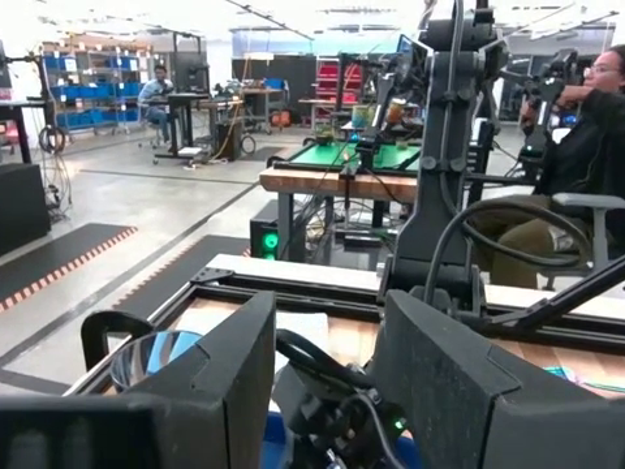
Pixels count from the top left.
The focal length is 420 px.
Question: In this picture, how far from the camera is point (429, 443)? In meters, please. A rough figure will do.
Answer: 0.08 meters

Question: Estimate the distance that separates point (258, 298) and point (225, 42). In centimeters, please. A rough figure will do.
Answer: 569 centimeters

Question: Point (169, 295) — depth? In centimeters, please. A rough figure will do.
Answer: 235 centimeters

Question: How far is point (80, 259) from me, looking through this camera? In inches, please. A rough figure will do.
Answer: 108 inches

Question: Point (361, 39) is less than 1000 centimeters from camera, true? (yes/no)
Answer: yes

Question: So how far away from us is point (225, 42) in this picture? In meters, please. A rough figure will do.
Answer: 5.15 meters

